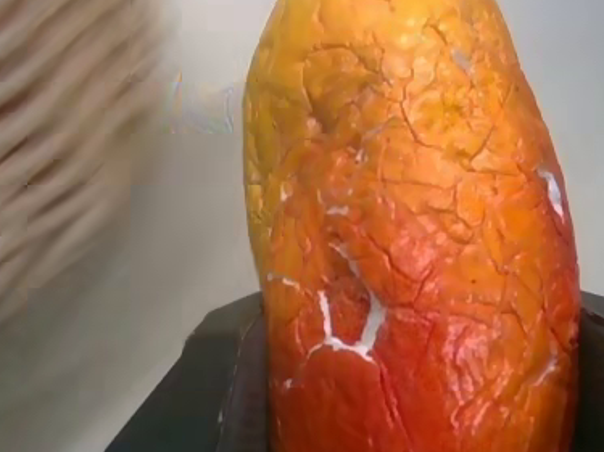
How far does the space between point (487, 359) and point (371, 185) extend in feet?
0.079

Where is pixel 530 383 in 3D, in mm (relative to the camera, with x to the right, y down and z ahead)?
(26, 18, 69)

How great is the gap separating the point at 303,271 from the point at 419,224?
0.052 ft

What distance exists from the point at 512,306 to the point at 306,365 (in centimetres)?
2.5

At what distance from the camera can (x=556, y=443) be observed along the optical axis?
0.071 meters

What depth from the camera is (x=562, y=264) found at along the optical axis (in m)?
0.077

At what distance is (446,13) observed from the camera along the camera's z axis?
0.281 ft

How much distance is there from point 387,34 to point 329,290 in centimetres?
3.4

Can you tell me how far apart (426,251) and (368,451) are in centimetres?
2.4

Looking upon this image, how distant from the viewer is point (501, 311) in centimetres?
7.0

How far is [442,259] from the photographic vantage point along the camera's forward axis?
72 mm

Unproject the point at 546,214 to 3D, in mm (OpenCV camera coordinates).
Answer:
(31, -1, 79)

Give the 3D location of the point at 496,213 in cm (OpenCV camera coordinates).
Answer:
(2.3, -0.1, 7.4)

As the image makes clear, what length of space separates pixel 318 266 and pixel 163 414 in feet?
0.081

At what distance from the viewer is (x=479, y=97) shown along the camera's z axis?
0.081m

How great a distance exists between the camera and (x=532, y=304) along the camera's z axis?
0.071 meters

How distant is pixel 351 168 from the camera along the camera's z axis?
0.078 meters

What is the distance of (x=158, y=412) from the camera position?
0.066 meters
